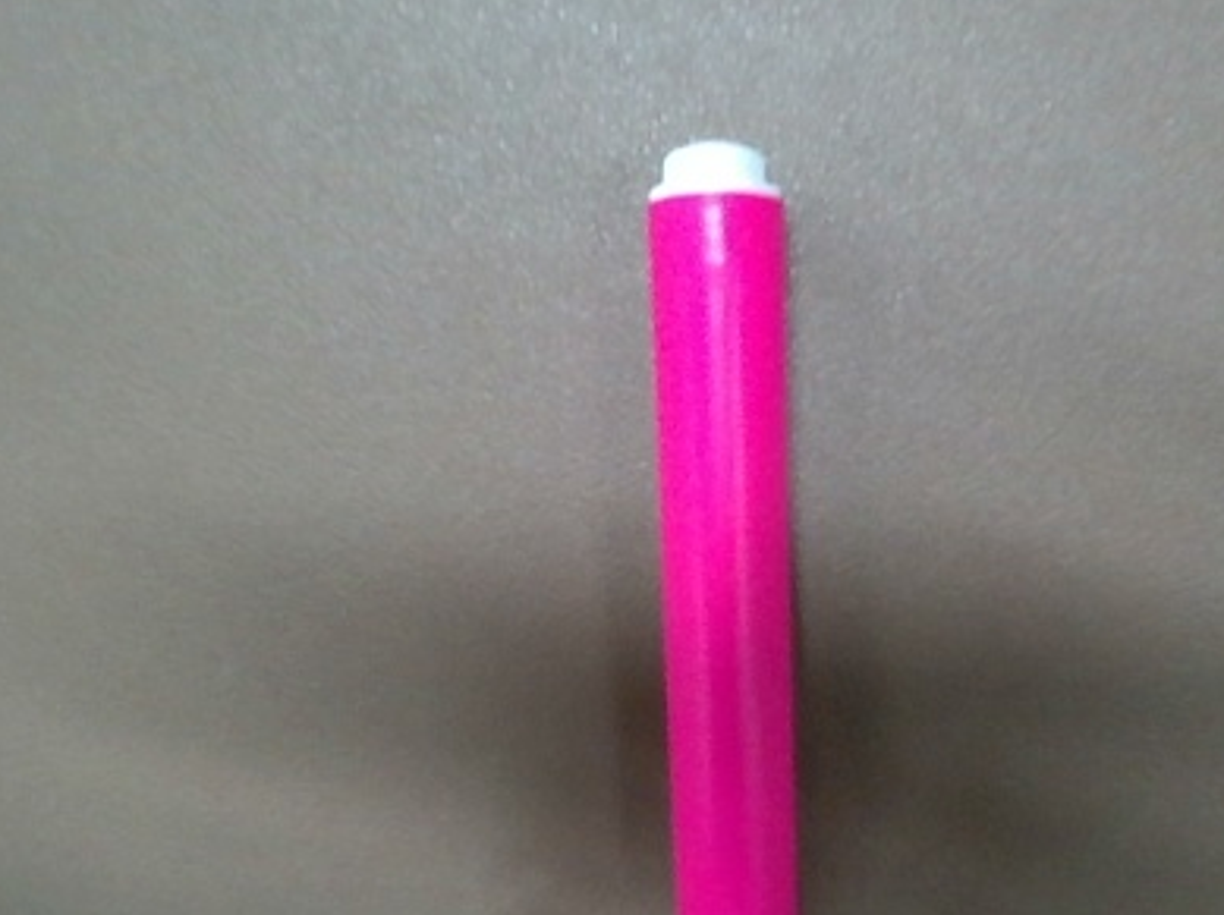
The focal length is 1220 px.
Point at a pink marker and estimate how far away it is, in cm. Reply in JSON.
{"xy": [718, 215], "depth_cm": 12.3}
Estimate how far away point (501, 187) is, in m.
0.14
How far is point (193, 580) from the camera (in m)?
0.15
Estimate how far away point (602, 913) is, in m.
0.16
